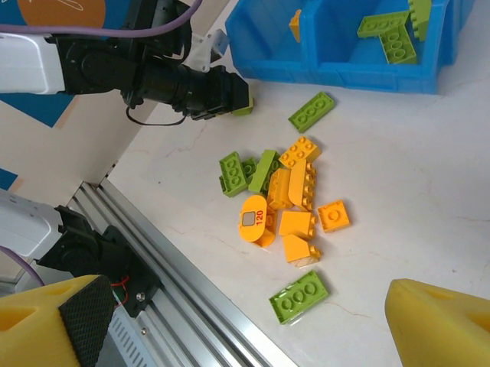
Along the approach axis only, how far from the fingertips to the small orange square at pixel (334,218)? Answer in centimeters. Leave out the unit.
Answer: 23.1
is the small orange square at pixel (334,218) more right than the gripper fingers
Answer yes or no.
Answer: Yes
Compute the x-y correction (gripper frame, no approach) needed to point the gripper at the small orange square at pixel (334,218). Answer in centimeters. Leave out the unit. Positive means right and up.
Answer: (10.3, -12.4)
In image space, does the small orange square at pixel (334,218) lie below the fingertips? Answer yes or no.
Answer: No
